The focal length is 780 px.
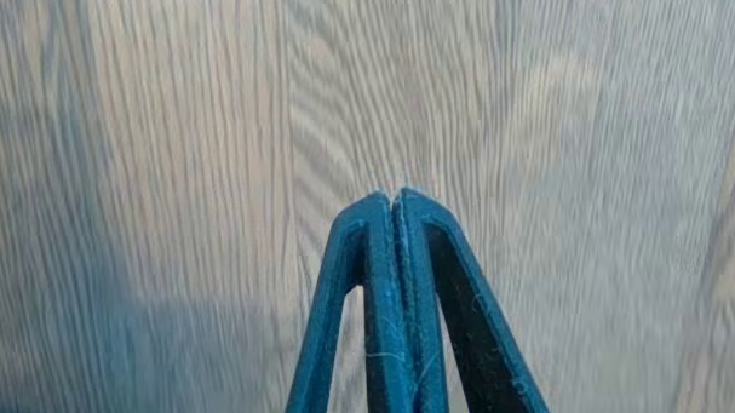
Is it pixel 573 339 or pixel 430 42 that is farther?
pixel 573 339

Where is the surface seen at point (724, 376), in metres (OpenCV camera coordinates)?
(0.234, 0.113, 0.520)

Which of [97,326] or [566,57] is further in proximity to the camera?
[97,326]

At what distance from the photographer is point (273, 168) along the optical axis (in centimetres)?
46.6

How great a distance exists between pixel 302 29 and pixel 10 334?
29.1 cm

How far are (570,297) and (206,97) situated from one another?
0.837 ft

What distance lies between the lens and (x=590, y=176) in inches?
18.24

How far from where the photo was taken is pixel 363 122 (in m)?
0.45

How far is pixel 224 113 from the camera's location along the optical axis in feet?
1.48

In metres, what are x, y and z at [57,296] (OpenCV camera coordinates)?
(-0.206, 0.060, 0.506)

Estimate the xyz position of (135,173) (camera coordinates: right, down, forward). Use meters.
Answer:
(-0.141, -0.018, 0.468)

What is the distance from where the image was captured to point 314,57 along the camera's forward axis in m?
0.44

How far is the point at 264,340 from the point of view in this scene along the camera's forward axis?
51.8 cm

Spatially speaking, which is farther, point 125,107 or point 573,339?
point 573,339

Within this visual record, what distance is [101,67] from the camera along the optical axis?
0.44 m

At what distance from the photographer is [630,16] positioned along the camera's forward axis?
0.43 m

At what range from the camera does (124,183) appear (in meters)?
0.47

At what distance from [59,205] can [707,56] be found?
38.5 centimetres

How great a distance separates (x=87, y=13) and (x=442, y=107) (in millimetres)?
203

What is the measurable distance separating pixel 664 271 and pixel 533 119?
132 mm

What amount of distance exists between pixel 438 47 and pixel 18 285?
31.0cm
